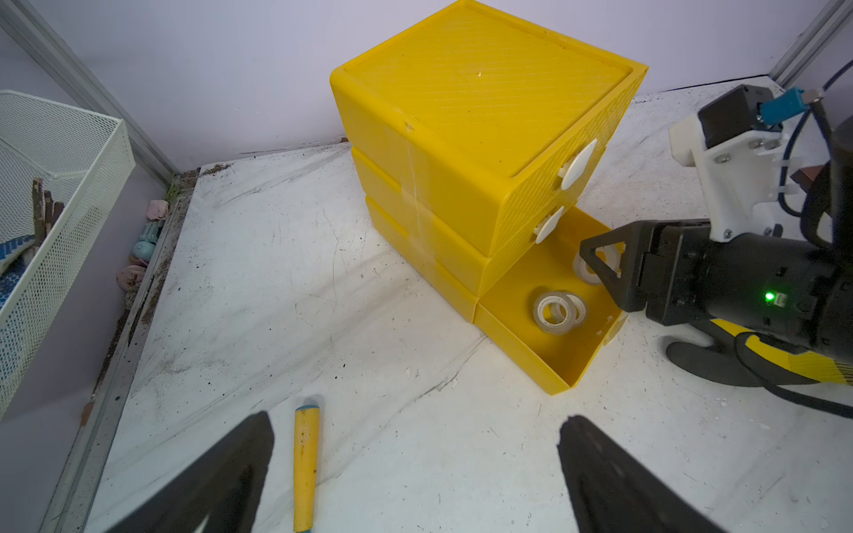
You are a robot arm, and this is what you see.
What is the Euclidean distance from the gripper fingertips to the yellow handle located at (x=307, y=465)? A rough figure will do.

about 11 inches

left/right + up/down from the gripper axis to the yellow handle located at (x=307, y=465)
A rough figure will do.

left 4 inches, then down 9 inches

